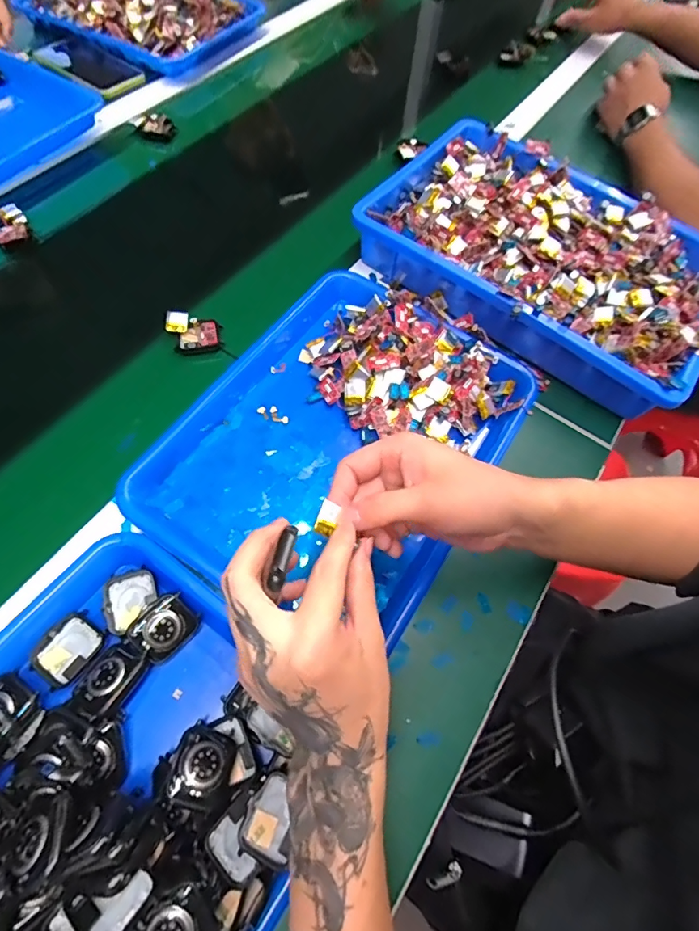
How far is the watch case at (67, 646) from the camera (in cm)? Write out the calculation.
Edge pixels: (90, 623), (43, 676)
Real size ≈ 5.1 cm
Apparent size = sqrt((90 - 43)^2 + (676 - 623)^2) = 71 px
Focal length ≈ 460 px
Distance = focal length * real size / apparent size = 460 * 5.1 / 71 = 33.0 cm
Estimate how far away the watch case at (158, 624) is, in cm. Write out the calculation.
Edge pixels: (185, 605), (139, 652)
Real size ≈ 4.8 cm
Apparent size = sqrt((185 - 139)^2 + (652 - 605)^2) = 66 px
Distance = focal length * real size / apparent size = 460 * 4.8 / 66 = 33.5 cm
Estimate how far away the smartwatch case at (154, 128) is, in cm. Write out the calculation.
Edge pixels: (133, 127), (176, 128)
Real size ≈ 5.9 cm
Apparent size = sqrt((176 - 133)^2 + (128 - 127)^2) = 43 px
Distance = focal length * real size / apparent size = 460 * 5.9 / 43 = 63.1 cm
